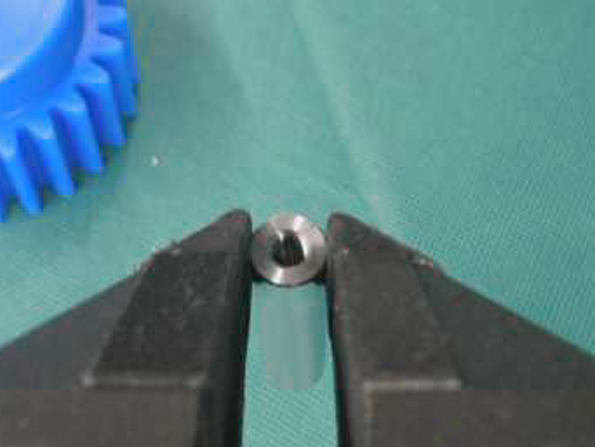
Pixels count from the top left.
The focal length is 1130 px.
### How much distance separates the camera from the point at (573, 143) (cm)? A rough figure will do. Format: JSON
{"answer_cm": 29}

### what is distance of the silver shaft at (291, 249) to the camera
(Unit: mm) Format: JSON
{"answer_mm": 146}

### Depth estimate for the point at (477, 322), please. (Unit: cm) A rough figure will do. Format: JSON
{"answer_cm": 11}

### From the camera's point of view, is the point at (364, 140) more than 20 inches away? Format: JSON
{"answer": false}

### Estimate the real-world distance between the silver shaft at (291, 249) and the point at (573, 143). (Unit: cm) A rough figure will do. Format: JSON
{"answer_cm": 16}

